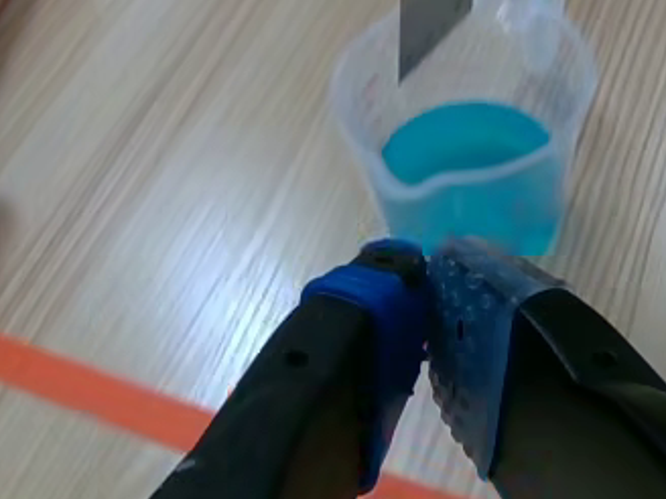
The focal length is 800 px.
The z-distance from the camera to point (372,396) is 10.7 cm.
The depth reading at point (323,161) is 38.6 cm.
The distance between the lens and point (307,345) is 9.4 cm.
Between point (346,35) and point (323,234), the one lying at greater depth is point (346,35).
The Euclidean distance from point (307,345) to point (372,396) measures 1.7 cm.
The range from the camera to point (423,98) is 34.0 cm.
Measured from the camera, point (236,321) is 34.4 cm away.
